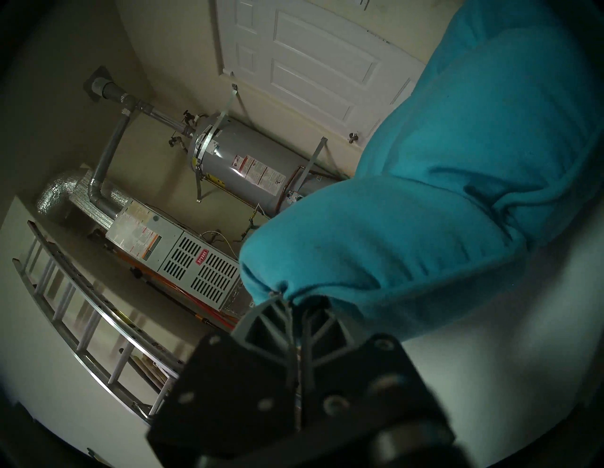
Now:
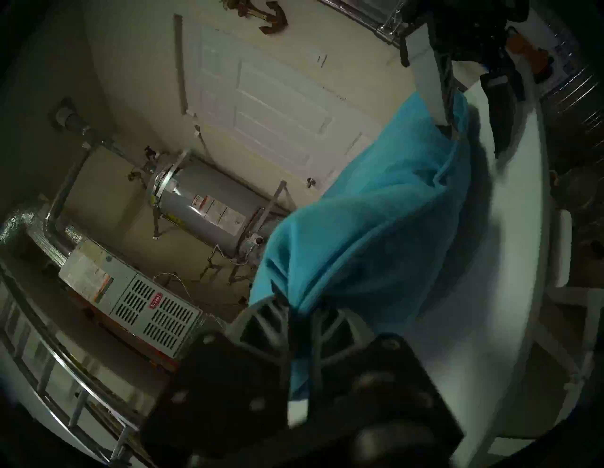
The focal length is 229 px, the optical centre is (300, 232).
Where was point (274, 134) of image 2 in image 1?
[314, 86]
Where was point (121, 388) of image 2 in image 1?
[167, 339]
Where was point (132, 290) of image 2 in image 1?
[179, 247]
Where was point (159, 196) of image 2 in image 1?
[200, 159]
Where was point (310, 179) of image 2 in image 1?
[352, 135]
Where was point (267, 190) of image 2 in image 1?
[307, 149]
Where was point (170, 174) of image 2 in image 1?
[210, 135]
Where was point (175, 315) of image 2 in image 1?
[221, 270]
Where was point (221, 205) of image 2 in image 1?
[261, 165]
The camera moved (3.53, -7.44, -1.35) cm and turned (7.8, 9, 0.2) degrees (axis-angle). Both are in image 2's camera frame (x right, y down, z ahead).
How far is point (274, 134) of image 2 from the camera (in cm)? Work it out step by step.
Same point in image 1: (314, 86)
Lens distortion: too large to triangulate
Depth ~ 156.6 cm
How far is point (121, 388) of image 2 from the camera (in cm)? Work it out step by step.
Same point in image 1: (167, 339)
Lens distortion: too large to triangulate
Depth ~ 113.5 cm
